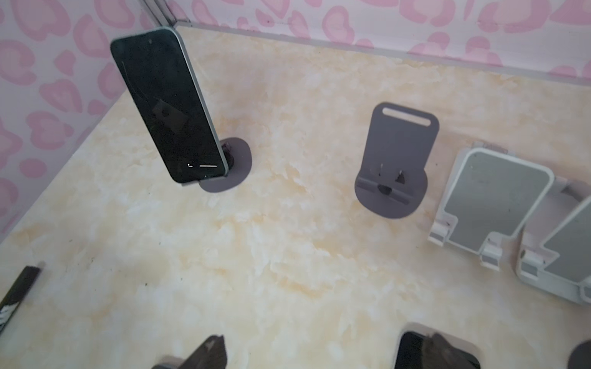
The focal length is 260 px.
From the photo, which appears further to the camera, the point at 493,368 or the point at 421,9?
the point at 421,9

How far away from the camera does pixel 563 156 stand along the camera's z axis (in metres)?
0.27

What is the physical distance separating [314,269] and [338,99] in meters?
0.24

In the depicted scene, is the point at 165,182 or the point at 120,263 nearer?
the point at 120,263

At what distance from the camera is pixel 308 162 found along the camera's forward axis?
0.35 meters

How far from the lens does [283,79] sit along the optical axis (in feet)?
1.43

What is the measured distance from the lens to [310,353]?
24.9 cm

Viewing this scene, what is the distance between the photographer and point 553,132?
0.28 metres

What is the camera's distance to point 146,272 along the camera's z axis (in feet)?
1.11

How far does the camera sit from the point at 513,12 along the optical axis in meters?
0.31

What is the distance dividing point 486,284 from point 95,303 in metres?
0.45

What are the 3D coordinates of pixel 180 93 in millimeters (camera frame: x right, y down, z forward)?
(-116, -86, 286)

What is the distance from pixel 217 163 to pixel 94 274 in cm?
21.8

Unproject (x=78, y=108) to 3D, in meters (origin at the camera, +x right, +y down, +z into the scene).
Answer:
(-0.409, -0.133, 0.551)

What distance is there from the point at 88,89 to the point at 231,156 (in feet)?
1.24

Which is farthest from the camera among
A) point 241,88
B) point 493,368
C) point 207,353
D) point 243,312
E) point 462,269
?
point 241,88

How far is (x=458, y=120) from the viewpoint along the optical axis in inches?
12.74

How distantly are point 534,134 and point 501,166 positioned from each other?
158 mm

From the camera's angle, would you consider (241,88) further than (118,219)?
Yes

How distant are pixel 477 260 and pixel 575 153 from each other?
171 mm

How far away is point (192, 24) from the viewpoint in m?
0.60

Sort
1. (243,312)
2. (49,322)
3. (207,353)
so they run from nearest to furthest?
1. (207,353)
2. (243,312)
3. (49,322)

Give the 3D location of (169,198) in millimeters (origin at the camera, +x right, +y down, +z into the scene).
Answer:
(-175, 20, 383)
